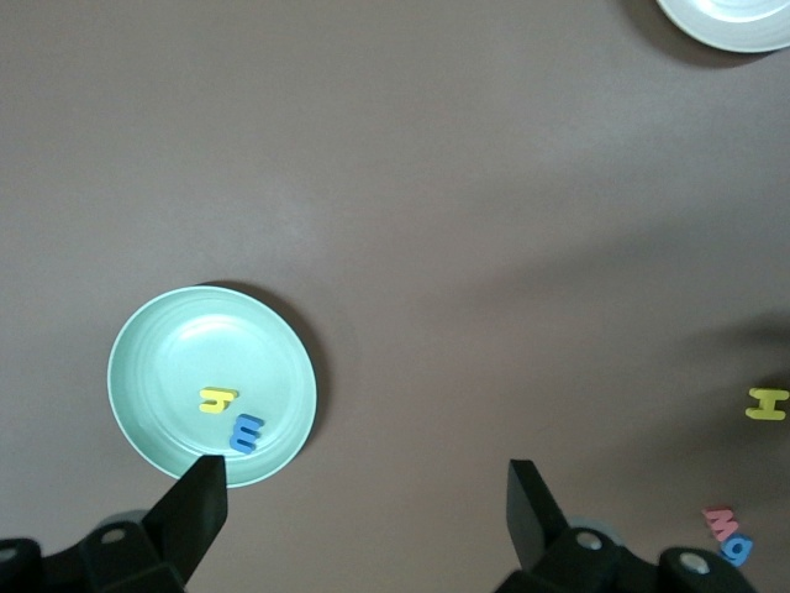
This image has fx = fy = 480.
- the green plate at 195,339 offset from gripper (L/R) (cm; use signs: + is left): +18.6
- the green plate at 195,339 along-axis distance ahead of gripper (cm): 29.6
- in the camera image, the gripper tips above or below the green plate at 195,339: below
